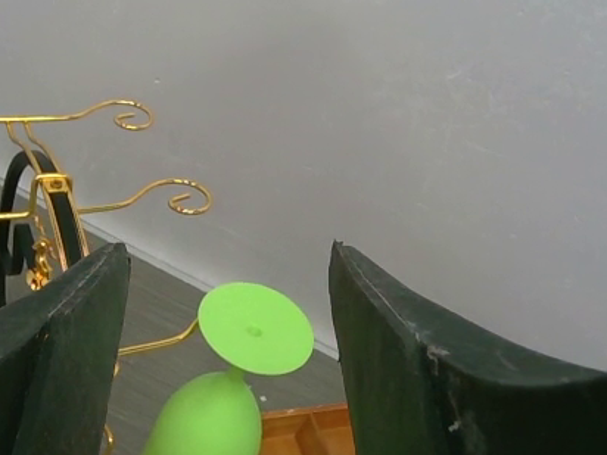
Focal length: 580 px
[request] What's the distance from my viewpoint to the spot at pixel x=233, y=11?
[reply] 22.5 in
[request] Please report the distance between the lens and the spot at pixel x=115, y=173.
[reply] 28.3 in
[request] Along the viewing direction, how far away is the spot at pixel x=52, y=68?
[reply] 25.9 in
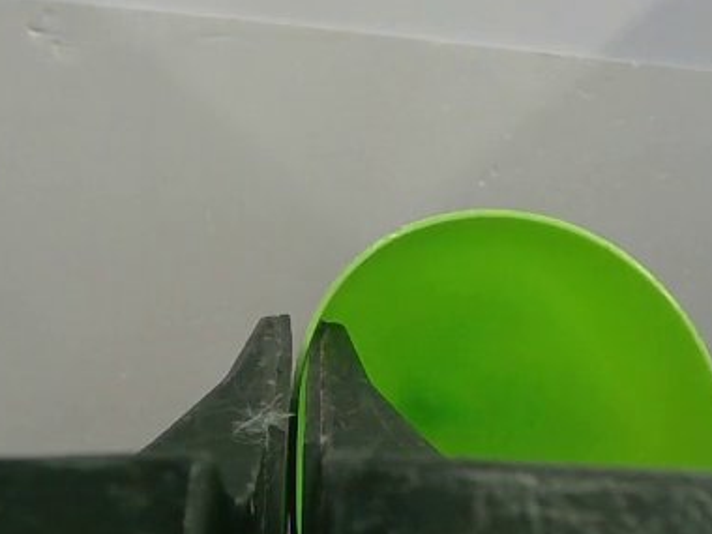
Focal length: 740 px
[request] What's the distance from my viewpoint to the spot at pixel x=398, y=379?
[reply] 7.1 in
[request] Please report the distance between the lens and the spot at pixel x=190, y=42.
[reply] 21.8 in
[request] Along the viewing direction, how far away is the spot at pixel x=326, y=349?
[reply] 4.9 in
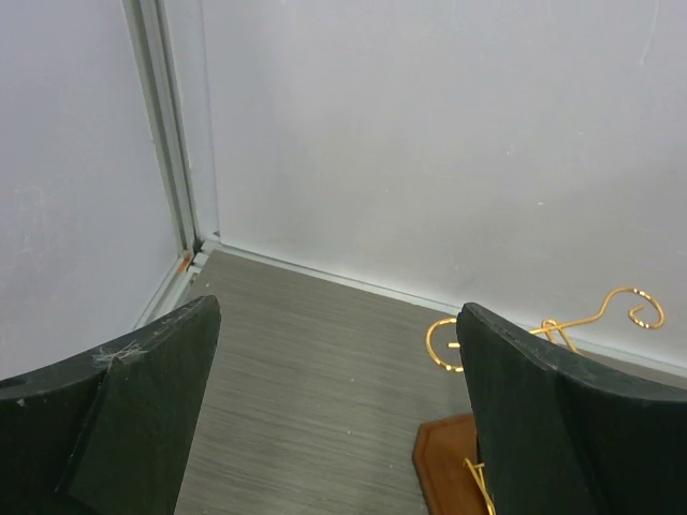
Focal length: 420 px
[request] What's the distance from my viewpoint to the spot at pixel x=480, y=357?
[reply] 4.9 in
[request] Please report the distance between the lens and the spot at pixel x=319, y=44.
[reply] 17.4 in
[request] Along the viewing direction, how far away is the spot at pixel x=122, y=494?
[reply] 3.4 in
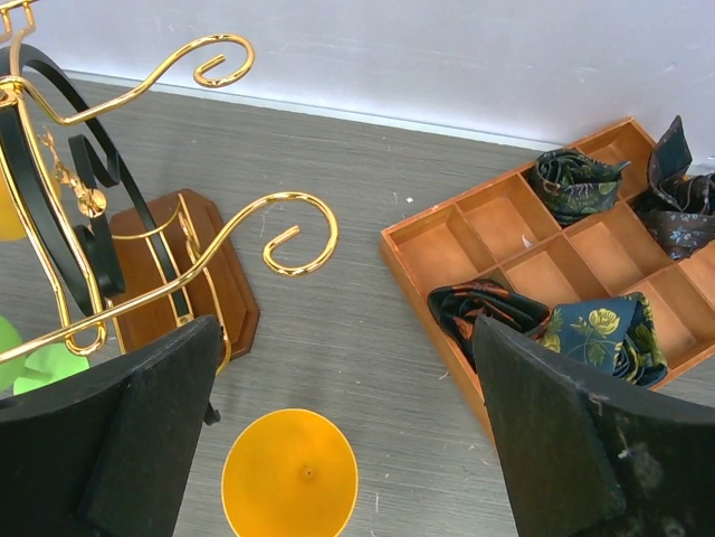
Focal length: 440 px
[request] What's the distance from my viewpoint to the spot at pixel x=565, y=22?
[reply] 17.1 in
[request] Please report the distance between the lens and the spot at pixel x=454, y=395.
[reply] 17.5 in
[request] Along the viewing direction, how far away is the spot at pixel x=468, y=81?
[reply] 20.5 in
